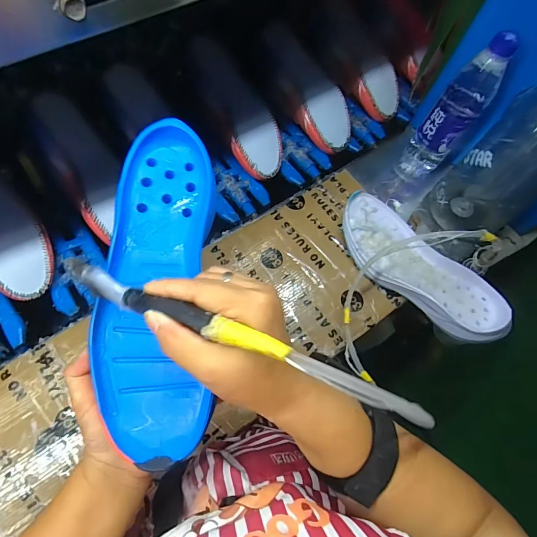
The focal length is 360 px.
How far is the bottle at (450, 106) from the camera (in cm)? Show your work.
Edges: (513, 32), (408, 180)
Real size: about 27.4 cm
Apparent size = sqrt((513 - 408)^2 + (180 - 32)^2) = 181 px
Depth = focal length * real size / apparent size = 360 * 27.4 / 181 = 54.5 cm
